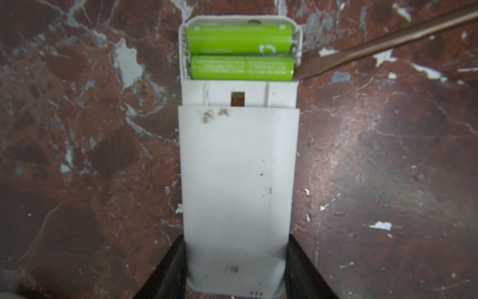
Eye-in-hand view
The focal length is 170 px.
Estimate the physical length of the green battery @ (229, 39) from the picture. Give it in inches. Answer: 1.7in
